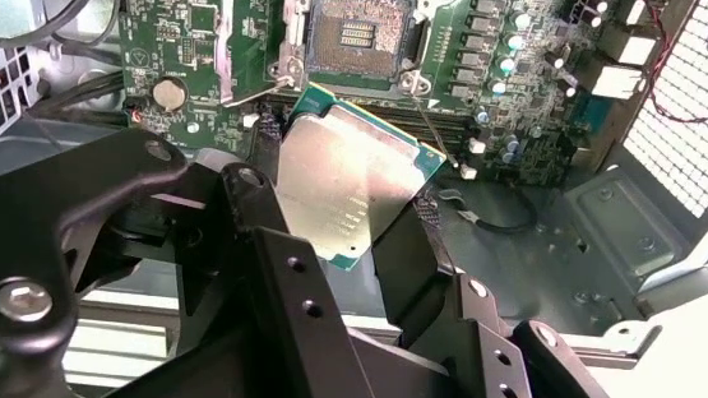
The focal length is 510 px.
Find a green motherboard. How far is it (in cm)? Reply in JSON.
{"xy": [456, 22], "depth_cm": 29.6}
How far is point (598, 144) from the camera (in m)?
0.317
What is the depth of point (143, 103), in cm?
32.8
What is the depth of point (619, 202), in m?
0.277
